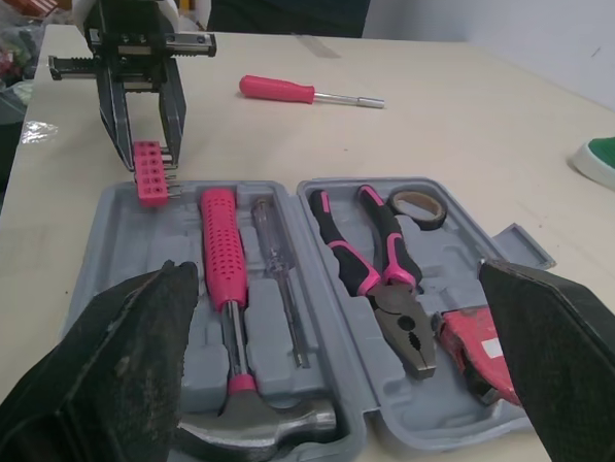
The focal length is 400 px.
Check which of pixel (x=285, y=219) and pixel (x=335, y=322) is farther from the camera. Pixel (x=285, y=219)
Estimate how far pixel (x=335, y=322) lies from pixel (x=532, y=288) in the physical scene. 132 mm
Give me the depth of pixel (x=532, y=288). 77 mm
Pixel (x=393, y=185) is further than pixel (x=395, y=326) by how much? 117 mm
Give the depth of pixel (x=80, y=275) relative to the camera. 201 mm
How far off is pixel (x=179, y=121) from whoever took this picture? 271 mm
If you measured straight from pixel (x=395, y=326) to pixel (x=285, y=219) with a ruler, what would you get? 98 mm
